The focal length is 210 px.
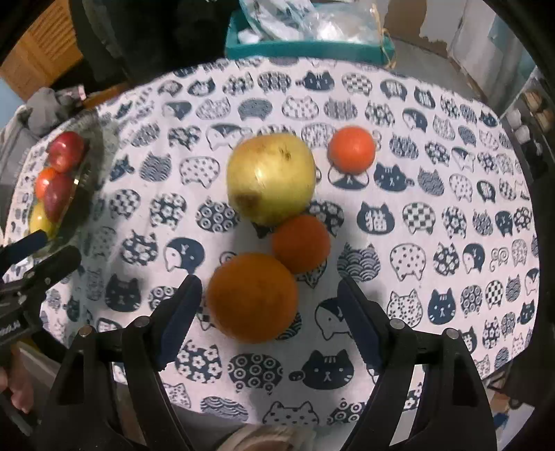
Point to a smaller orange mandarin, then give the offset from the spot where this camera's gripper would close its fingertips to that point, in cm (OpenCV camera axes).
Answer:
[300, 243], offset (2.1, -2.4, 1.3)

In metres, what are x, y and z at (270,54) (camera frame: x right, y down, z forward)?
(0.003, -0.327, 0.316)

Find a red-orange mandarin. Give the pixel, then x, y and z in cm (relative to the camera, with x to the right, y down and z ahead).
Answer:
(352, 149), at (7.3, -6.5, 16.7)

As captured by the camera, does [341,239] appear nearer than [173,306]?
No

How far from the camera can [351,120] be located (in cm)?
21.1

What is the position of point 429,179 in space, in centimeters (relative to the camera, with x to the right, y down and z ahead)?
(17.9, -5.0, 18.6)

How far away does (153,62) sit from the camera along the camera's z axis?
15.02 inches

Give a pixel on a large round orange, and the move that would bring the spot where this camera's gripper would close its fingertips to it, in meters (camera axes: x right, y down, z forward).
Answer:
[253, 297], offset (-0.009, 0.004, -0.014)

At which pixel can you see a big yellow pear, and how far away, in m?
(271,178), 0.135 m

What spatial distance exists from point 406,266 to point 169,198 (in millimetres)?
234

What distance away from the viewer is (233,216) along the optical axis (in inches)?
7.54

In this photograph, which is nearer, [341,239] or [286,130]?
[341,239]

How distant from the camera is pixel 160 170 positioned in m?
0.200

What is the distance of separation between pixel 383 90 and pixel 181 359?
1.196 ft

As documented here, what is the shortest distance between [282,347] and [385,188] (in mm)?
174

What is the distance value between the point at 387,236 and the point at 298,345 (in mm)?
123

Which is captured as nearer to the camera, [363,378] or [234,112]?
[363,378]

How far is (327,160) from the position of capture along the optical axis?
8.00 inches

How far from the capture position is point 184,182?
19.9cm

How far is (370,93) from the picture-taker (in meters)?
0.211

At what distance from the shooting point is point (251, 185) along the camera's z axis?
13.7 centimetres
